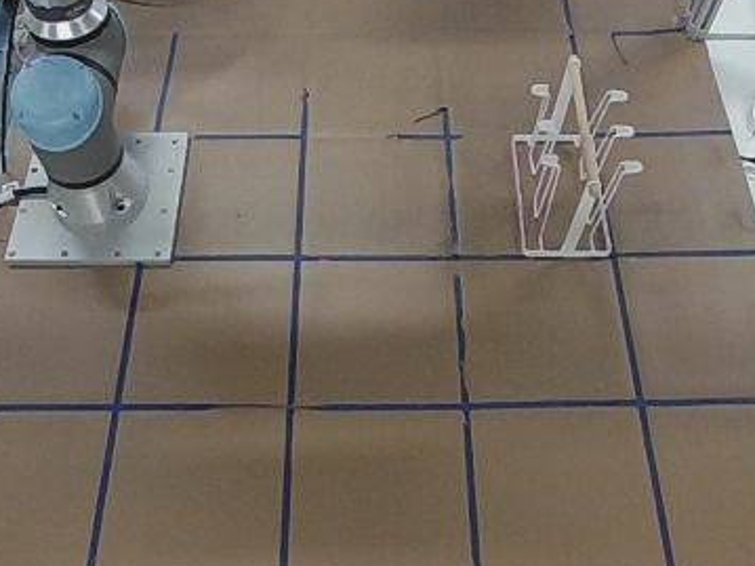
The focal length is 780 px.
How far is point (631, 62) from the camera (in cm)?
137.7
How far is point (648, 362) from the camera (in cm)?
108.6
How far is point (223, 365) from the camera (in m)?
1.093
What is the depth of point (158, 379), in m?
1.085
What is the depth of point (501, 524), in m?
0.979
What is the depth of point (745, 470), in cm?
100.6
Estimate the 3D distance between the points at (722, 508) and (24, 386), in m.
0.945
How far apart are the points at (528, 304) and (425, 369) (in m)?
0.187
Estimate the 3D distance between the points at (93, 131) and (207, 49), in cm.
41.3
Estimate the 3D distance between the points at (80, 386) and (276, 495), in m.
0.320
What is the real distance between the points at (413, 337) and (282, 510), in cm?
30.1
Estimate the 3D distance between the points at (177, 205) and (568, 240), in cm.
60.8
